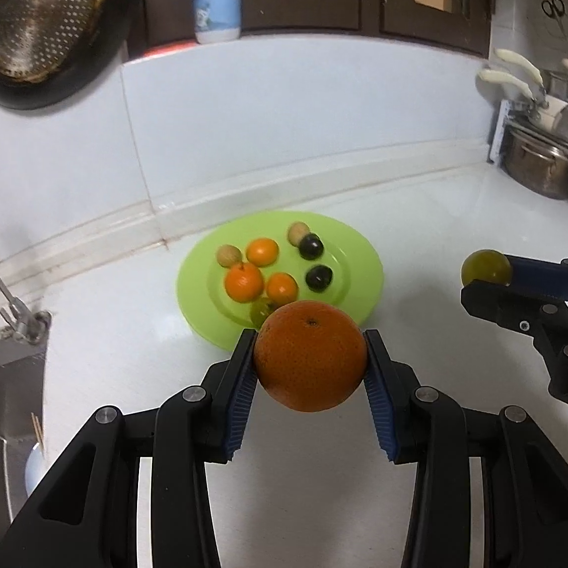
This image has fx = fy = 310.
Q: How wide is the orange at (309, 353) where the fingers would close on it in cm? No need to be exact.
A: ~4 centimeters
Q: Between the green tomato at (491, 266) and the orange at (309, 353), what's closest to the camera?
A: The orange
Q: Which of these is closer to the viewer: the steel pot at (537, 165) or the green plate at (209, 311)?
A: The green plate
